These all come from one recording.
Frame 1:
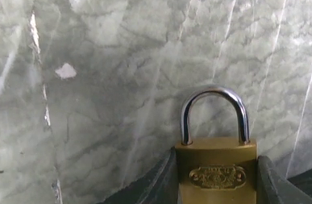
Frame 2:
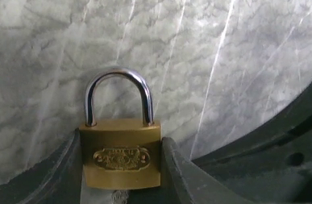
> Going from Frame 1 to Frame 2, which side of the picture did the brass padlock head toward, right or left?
Left
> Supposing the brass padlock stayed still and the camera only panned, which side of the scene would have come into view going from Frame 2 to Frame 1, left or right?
Left
